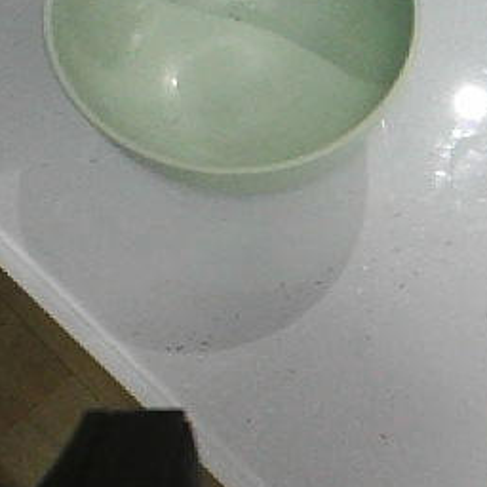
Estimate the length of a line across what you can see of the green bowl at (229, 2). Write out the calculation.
True size ≈ 12.9 cm
Opposite edges: (46, 21), (413, 21)
Apparent size = 413 - 46 = 367 px
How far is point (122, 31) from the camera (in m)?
0.368
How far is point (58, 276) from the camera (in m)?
0.356
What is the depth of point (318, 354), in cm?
34.8
